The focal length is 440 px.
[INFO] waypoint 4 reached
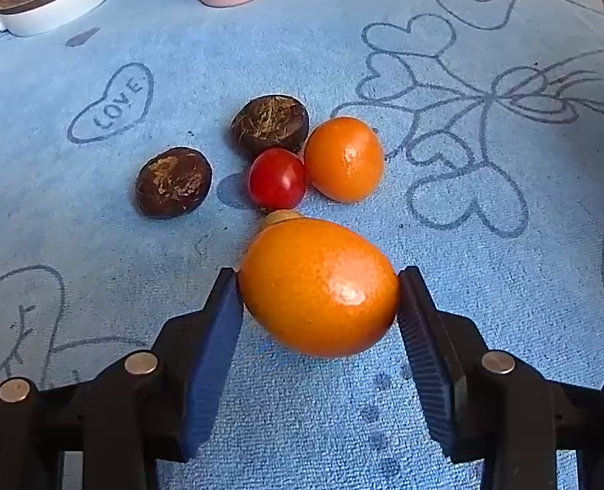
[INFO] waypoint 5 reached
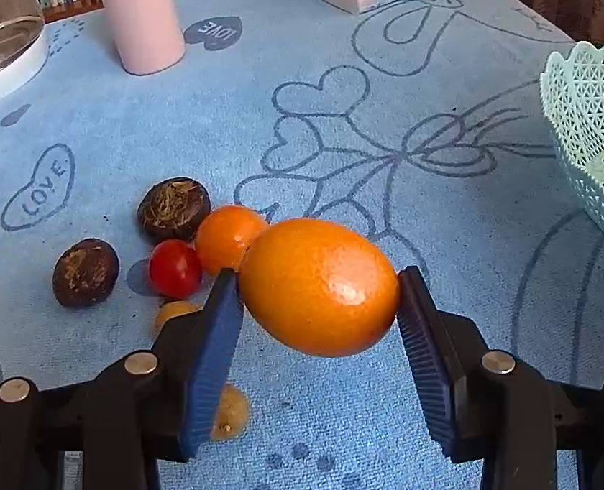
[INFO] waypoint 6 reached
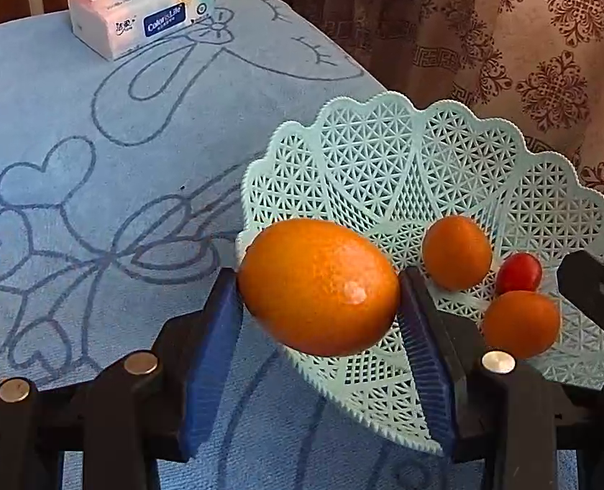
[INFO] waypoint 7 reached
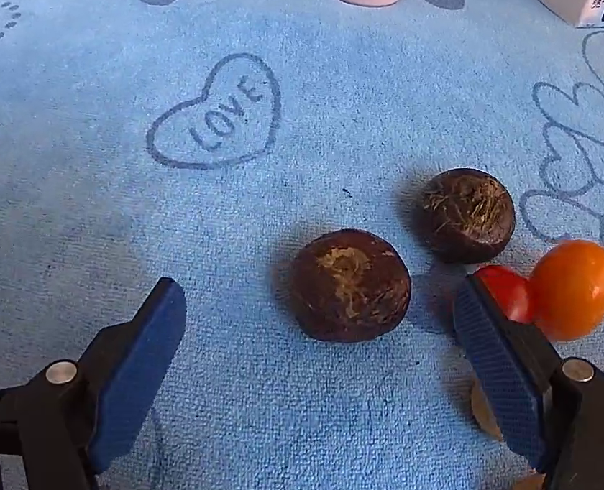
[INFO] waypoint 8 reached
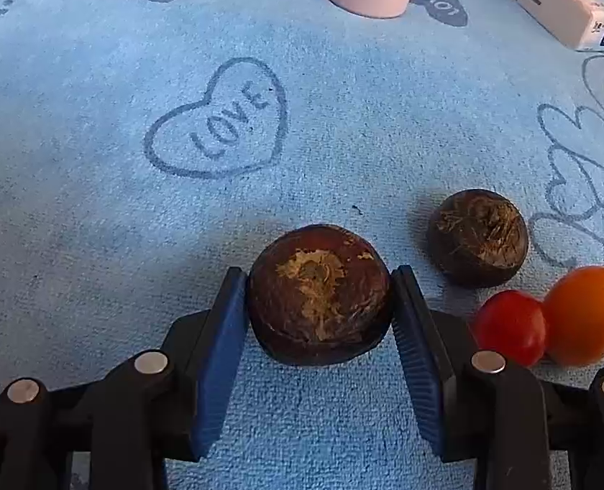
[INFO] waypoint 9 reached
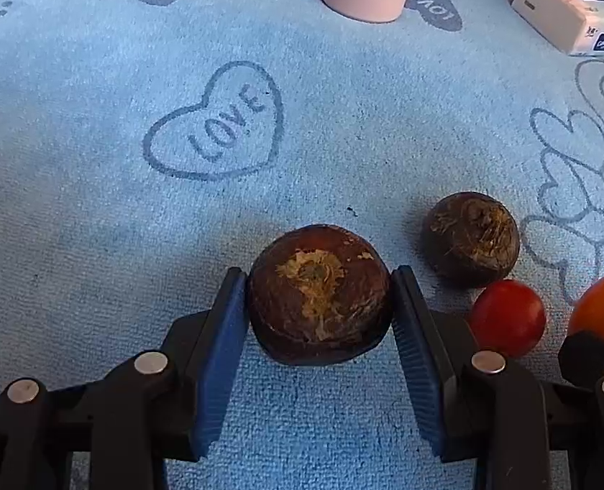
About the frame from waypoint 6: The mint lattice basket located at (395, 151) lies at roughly 26.5cm from the camera.
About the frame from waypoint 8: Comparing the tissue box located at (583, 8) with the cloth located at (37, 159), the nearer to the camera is the cloth.
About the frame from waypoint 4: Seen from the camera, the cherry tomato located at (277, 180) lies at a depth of 19.7cm.
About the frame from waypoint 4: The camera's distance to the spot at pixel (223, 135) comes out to 24.6cm.
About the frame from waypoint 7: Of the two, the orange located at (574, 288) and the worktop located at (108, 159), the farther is the worktop.
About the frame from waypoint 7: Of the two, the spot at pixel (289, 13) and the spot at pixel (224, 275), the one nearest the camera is the spot at pixel (224, 275).
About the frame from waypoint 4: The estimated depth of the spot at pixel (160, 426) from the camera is 7.1cm.
